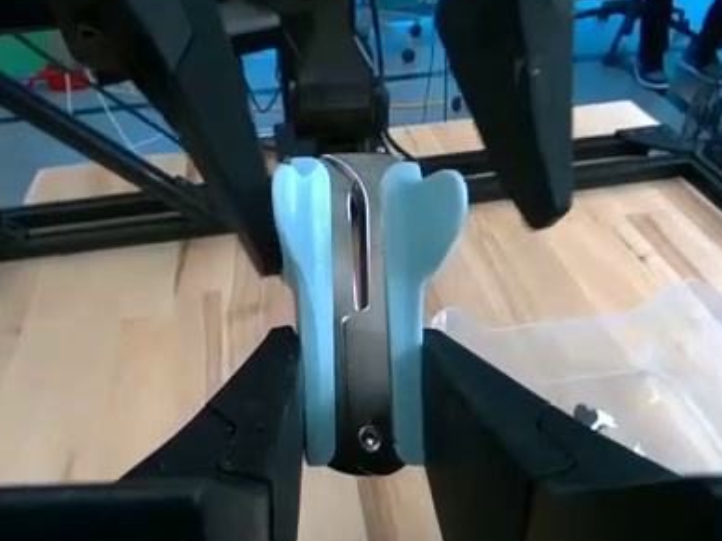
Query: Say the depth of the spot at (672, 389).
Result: 45.7cm.
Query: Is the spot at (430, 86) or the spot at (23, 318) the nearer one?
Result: The spot at (23, 318).
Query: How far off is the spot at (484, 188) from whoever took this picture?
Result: 64.9cm.
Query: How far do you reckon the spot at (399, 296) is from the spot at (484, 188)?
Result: 56.8cm.
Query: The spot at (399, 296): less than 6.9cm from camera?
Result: No.
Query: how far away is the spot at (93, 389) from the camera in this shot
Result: 45.7cm.
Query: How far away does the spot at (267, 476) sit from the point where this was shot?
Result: 5.9cm.
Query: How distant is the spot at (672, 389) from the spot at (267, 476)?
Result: 46.6cm.
